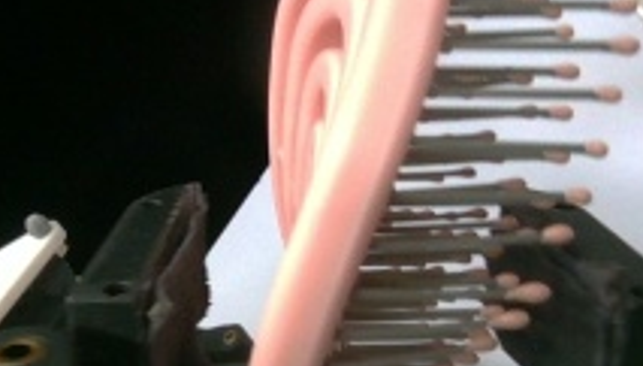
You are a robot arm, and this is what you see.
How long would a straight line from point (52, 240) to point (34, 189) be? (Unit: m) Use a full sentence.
Taking depth into account, point (52, 240) and point (34, 189) are 0.870 m apart.
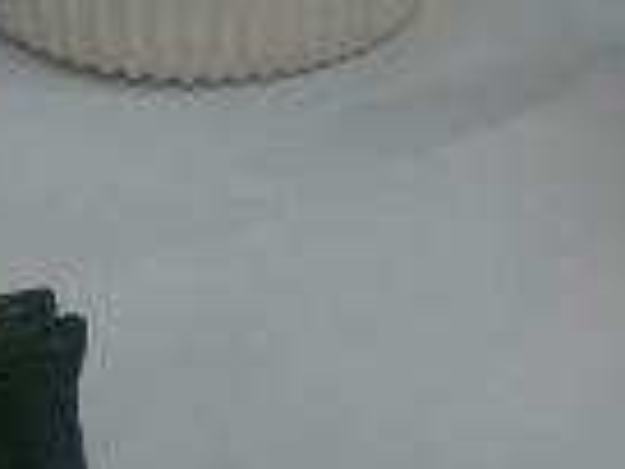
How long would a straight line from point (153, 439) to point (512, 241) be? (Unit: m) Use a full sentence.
Taking depth into account, point (153, 439) and point (512, 241) are 0.106 m apart.
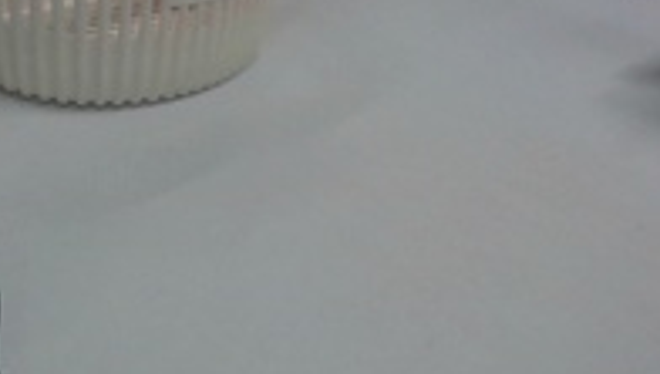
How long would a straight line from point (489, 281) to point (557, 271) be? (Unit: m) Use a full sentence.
Taking depth into account, point (489, 281) and point (557, 271) are 0.030 m apart.
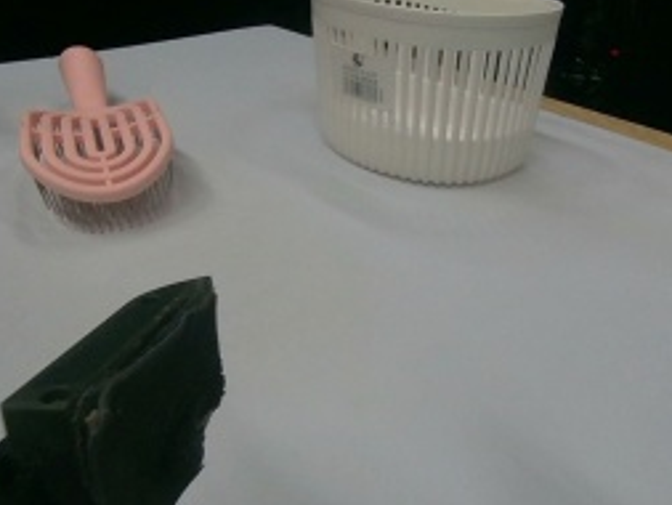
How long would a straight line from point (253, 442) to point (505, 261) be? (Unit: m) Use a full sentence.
Taking depth into account, point (253, 442) and point (505, 261) are 0.156 m apart.
